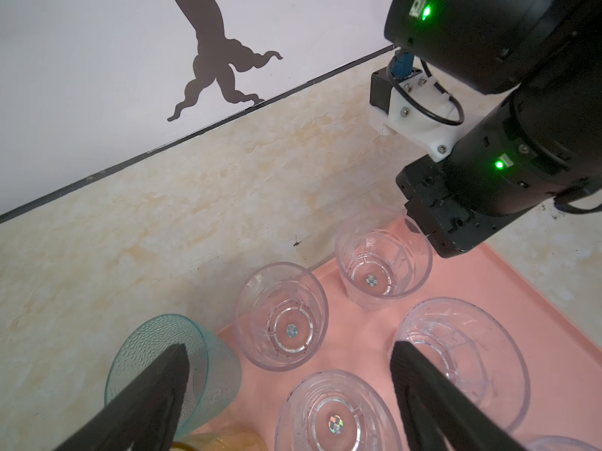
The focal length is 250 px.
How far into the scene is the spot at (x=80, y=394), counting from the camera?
28.9 centimeters
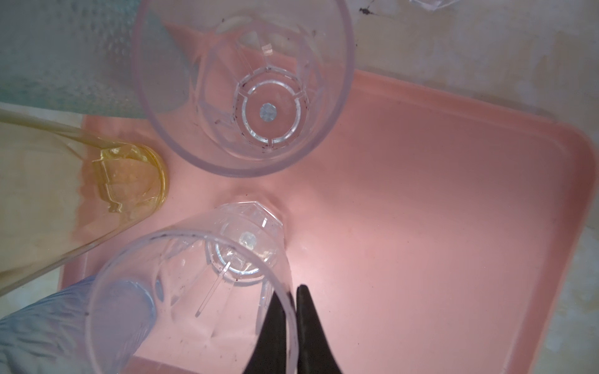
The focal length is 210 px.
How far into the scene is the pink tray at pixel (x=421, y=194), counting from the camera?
16.6 centimeters
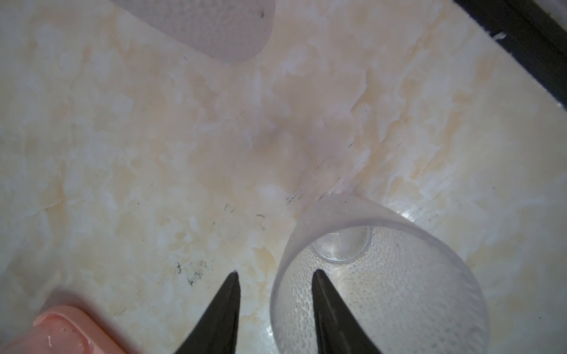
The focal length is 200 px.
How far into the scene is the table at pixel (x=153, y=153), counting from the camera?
16.7 centimeters
